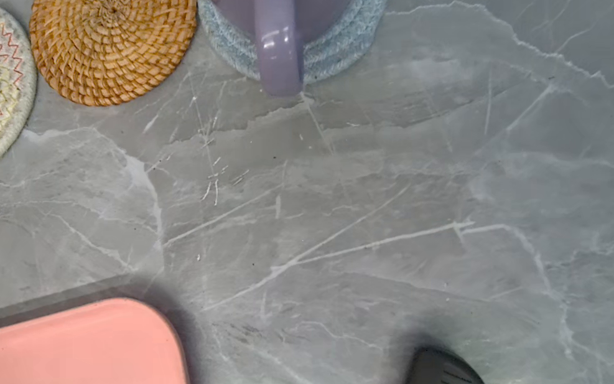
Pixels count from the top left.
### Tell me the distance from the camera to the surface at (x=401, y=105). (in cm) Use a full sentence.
The camera is separated from the surface at (x=401, y=105) by 22.1 cm.

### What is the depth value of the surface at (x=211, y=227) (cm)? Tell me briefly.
The surface at (x=211, y=227) is at a depth of 21.8 cm.

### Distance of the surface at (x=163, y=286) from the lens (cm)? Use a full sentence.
The distance from the camera to the surface at (x=163, y=286) comes out to 21.5 cm.

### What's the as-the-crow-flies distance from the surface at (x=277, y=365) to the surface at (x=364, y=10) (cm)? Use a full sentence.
From the surface at (x=277, y=365) to the surface at (x=364, y=10) it is 17.4 cm.

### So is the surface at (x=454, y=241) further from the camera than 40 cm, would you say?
no

